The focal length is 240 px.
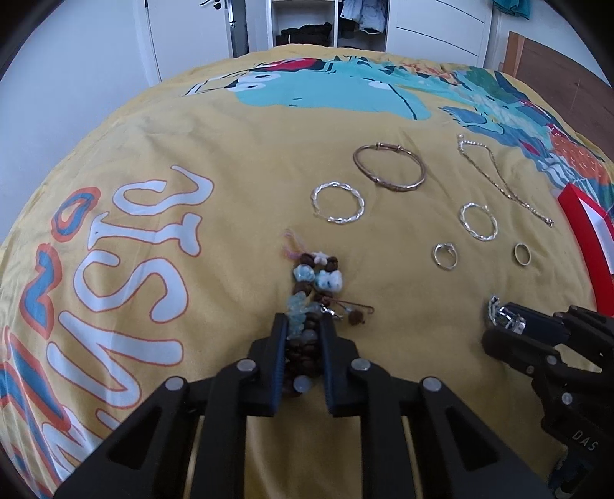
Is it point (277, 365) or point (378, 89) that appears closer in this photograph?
point (277, 365)

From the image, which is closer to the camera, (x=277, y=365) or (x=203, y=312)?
(x=277, y=365)

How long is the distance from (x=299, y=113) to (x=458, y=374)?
297 mm

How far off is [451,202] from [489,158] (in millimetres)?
154

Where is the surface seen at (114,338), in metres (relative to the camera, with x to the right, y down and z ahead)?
(-0.110, 0.046, 0.098)

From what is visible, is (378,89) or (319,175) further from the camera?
(378,89)

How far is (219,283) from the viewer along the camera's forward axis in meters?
0.125

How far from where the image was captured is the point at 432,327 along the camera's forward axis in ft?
0.369

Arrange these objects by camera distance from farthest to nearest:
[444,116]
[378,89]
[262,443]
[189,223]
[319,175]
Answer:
[378,89], [444,116], [319,175], [189,223], [262,443]

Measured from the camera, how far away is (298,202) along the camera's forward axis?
6.55 inches

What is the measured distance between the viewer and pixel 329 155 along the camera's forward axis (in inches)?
7.84

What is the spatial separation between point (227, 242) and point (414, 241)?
4.85 inches

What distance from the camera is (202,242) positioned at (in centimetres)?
14.2

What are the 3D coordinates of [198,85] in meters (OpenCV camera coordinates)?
(-0.256, -0.421, 0.412)

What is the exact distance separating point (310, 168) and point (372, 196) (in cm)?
5.8

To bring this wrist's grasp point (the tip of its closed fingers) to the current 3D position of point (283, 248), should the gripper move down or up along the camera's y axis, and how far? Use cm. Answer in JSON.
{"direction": "up", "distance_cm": 4.2}

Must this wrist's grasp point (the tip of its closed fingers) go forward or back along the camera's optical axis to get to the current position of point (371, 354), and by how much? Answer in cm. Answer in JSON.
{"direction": "back", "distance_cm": 2.5}

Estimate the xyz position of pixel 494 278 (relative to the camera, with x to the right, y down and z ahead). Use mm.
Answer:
(137, 13, 129)

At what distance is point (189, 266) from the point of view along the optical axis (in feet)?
0.426

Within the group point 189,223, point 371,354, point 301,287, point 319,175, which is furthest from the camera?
point 319,175

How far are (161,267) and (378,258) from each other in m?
0.135

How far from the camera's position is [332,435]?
0.083 metres

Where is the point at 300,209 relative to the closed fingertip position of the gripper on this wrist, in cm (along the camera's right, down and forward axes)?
(-0.3, -7.0, 3.2)

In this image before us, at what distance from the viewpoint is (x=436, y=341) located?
0.353 feet

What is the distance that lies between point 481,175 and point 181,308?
303 millimetres

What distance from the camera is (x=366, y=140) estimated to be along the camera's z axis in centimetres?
21.6

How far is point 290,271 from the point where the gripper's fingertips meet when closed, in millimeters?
29
